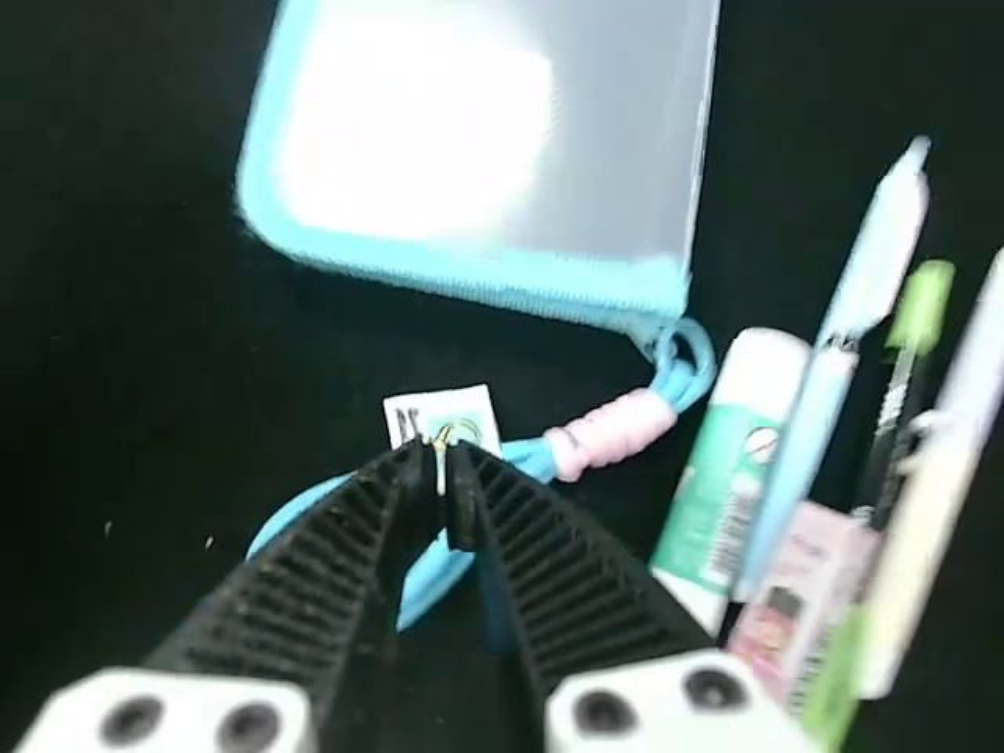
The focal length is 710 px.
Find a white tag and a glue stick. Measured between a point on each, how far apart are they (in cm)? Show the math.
White tag: pixel (447, 416), depth ≈ 20.9 cm
Glue stick: pixel (698, 549), depth ≈ 19.1 cm
Offset across the image ≈ 7.7 cm
Depth offset = 20.9 - 19.1 = 1.8 cm
Distance = √(offset across the image² + depth offset²) = √(7.7² + 1.8²) = 7.9 cm
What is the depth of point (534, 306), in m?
0.21
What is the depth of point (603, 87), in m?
0.23
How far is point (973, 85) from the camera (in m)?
0.23
